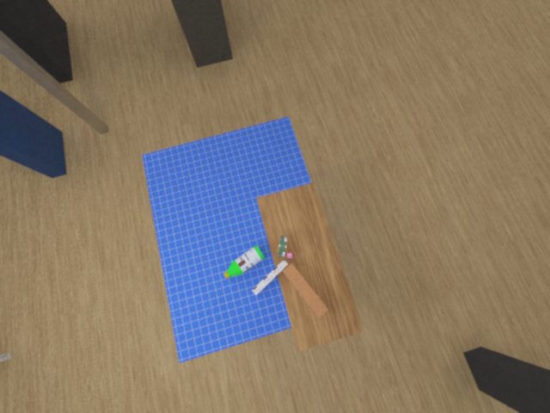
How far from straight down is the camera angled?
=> 15°
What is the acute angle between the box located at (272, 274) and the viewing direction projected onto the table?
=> 48°
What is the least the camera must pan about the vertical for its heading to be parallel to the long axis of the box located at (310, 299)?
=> 37°
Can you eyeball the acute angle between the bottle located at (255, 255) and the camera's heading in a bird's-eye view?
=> 57°
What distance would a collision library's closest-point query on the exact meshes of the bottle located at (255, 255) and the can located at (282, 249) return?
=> 2 in
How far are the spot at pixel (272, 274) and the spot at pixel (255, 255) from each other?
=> 4 in
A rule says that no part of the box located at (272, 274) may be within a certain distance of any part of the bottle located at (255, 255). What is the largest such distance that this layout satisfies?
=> 2 in
